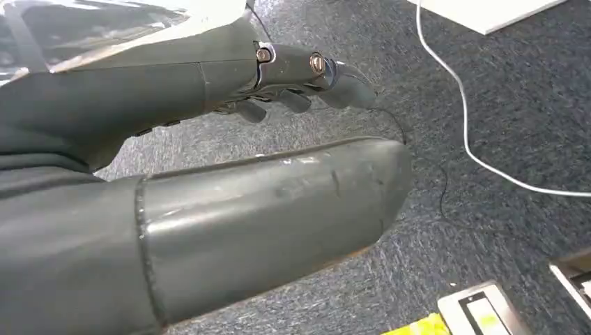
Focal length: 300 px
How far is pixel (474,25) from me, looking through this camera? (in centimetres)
Roughly 90.5 cm from the viewpoint.

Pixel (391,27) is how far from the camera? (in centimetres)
Its depth is about 102.7 cm.

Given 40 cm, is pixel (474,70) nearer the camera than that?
No

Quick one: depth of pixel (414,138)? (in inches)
Pixel (414,138) sits about 30.1 in away.

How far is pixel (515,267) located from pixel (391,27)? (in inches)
Best guess: 32.6 in.

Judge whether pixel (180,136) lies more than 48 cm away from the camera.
Yes

